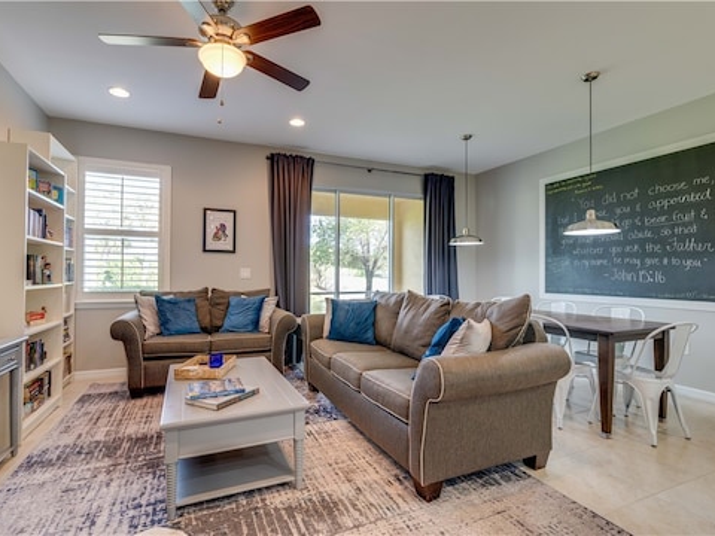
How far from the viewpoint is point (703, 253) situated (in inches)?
139

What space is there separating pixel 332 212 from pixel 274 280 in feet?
4.17

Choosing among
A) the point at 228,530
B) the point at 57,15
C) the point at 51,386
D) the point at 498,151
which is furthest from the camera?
the point at 498,151

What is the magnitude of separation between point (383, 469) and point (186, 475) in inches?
42.9

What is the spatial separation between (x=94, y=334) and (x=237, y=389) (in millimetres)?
2835

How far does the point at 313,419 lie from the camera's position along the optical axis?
294cm

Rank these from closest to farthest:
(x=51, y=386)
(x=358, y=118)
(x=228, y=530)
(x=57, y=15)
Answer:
(x=228, y=530) < (x=57, y=15) < (x=51, y=386) < (x=358, y=118)

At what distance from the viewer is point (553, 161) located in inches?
195

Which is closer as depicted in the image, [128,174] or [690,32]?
[690,32]

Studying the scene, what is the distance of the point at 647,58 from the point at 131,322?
15.3 feet

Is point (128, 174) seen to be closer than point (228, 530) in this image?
No

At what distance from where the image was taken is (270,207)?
15.5ft

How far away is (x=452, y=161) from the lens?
553 cm

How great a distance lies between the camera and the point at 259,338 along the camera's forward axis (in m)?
3.78

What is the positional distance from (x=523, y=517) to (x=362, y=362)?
1263 mm

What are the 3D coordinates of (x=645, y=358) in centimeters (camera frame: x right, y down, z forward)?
(288, 90, 385)

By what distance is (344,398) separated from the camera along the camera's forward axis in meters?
2.75

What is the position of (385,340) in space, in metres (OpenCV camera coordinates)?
(0.24, 0.64, 3.35)

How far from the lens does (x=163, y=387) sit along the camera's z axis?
3.55 metres

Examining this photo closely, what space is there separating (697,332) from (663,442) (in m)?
1.55

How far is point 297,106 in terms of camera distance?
3615 millimetres

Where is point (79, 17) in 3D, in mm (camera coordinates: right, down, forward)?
(-1747, -1576, 2328)

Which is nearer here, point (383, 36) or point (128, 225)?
point (383, 36)
